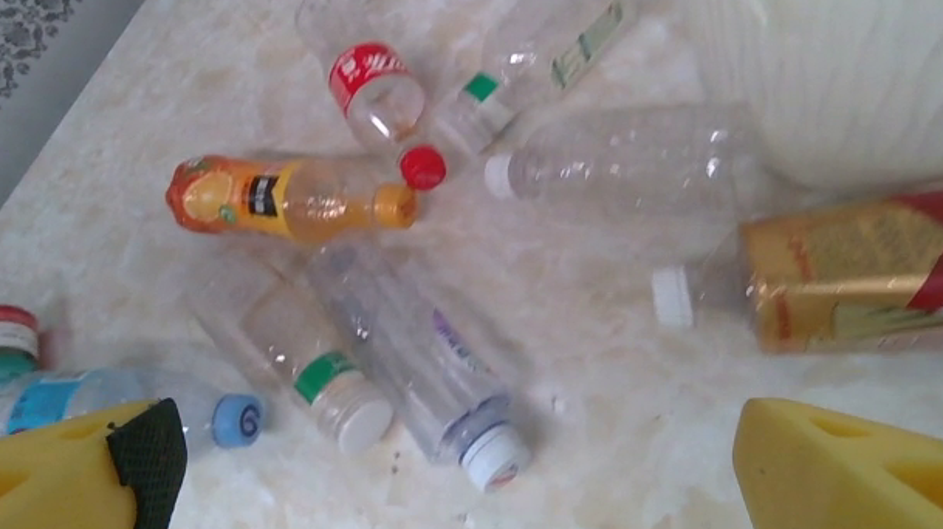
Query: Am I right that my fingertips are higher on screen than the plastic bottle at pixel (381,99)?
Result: Nope.
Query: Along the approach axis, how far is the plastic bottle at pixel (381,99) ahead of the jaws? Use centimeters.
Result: 36.6cm ahead.
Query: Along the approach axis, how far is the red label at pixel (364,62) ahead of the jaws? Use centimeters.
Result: 38.1cm ahead.
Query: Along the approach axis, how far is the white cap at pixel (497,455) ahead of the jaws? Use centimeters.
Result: 14.4cm ahead.
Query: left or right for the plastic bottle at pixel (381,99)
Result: Left, I think.
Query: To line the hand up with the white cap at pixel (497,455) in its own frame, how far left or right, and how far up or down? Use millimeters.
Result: The in-plane displacement from the gripper axis to the white cap at pixel (497,455) amounts to 21mm right and 169mm down.
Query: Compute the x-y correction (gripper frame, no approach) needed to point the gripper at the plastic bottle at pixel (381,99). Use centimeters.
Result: It's 5.3cm left and 5.6cm down in the gripper's frame.
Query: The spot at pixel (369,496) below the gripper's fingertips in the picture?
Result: Yep.
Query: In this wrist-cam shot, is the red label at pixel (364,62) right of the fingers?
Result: nope
